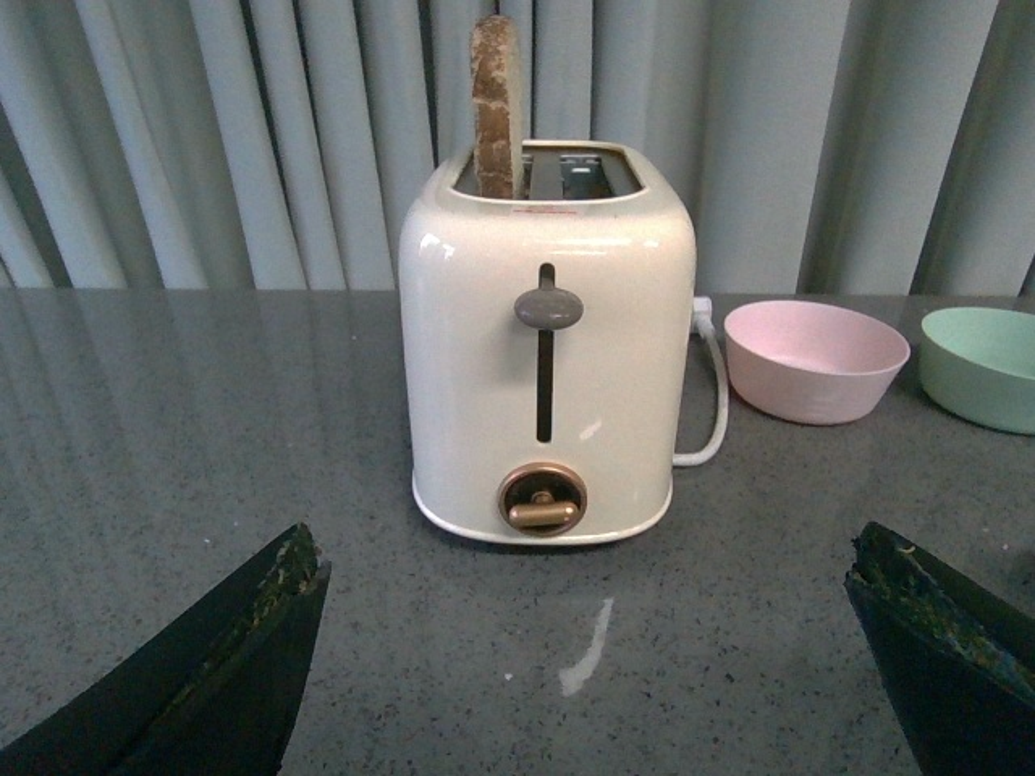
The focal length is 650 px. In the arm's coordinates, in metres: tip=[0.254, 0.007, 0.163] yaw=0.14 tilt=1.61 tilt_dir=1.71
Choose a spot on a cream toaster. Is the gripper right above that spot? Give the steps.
Cream toaster: at (547, 299)
Going straight down, the gripper lands: below the picture
Error right in the picture ≈ 0.002 m
Error up in the picture ≈ 0.136 m
Picture right, in the arm's axes = (cos(yaw), sin(yaw)) = (cos(0.14), sin(0.14)) = (0.990, 0.140)
Picture up, in the arm's axes = (-sin(yaw), cos(yaw)) = (-0.140, 0.990)
Move = error right × picture right + error up × picture up = 0.002 × (0.990, 0.140) + 0.136 × (-0.140, 0.990) = (-0.017, 0.135) m
New position = tip + move = (0.254, 0.007) + (-0.017, 0.135) = (0.237, 0.142) m
Length of the move = √((-0.017)² + 0.135²) = 0.136 m
Lined up (within 0.02 m)? 0.136 ≥ 0.02, so no
